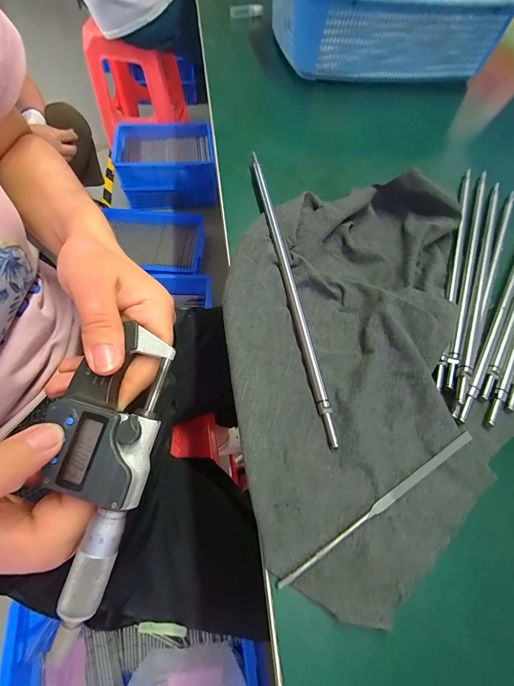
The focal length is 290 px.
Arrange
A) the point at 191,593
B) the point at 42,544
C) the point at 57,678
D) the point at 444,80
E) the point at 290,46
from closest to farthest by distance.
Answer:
the point at 42,544 → the point at 191,593 → the point at 290,46 → the point at 444,80 → the point at 57,678

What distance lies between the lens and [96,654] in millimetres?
545

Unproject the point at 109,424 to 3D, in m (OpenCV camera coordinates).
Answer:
(-0.075, 0.041, 0.147)

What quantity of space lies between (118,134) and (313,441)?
4.560 ft

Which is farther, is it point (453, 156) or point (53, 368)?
point (453, 156)

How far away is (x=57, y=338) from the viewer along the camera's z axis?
0.872ft

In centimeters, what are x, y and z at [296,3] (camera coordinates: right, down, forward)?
(4.5, -38.6, 33.1)

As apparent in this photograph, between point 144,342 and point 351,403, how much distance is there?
0.425 ft

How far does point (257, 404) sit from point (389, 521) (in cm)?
9.4

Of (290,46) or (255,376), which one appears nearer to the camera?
(255,376)

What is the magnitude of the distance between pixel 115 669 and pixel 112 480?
2.307 ft

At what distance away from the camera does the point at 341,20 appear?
0.329 meters

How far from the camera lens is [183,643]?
1.814ft

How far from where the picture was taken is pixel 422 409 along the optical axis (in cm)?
17.9

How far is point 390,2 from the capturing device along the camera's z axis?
0.316 metres

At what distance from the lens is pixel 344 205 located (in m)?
0.249

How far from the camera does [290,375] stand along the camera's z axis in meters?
0.194

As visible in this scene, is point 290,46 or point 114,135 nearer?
point 290,46

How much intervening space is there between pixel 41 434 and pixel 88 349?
46 mm

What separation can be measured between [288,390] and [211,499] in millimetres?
276

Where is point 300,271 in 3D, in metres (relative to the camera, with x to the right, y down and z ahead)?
(0.034, -0.056, 0.227)

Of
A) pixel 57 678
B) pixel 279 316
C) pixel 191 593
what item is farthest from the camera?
pixel 57 678

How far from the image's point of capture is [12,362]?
227 millimetres
